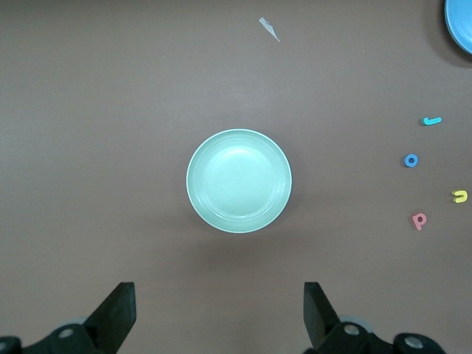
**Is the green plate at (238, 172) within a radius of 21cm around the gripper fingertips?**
No

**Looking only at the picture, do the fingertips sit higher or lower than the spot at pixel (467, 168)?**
Lower

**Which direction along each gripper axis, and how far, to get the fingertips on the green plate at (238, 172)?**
1.0cm right; 4.2cm up; 39.3cm forward

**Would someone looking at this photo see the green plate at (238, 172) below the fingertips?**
No

